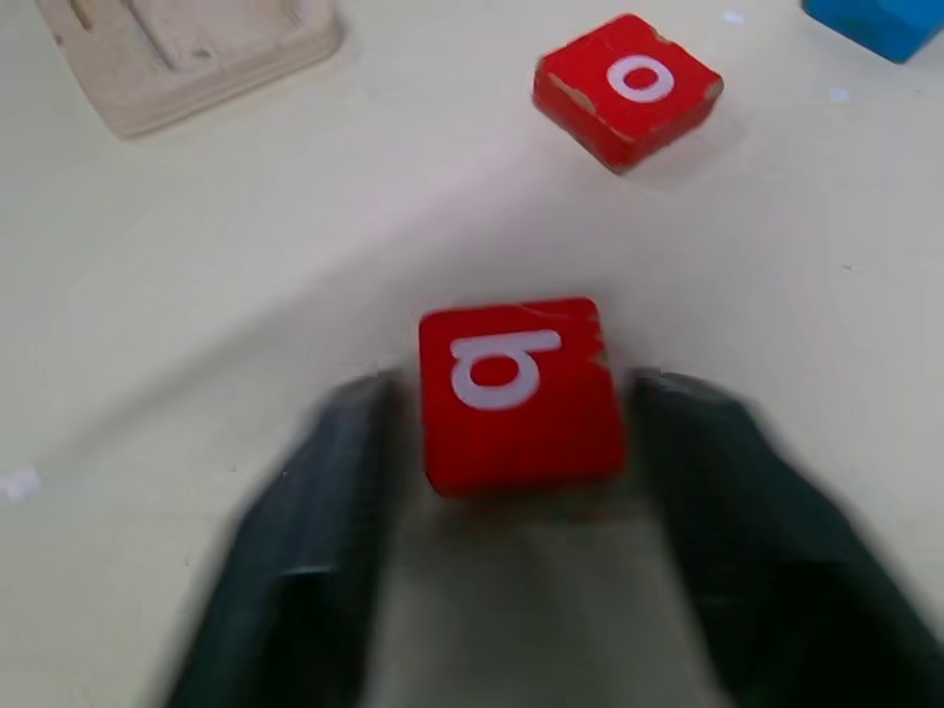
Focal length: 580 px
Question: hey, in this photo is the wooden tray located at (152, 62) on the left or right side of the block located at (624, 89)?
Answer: Left

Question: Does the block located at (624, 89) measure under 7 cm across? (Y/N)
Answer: Y

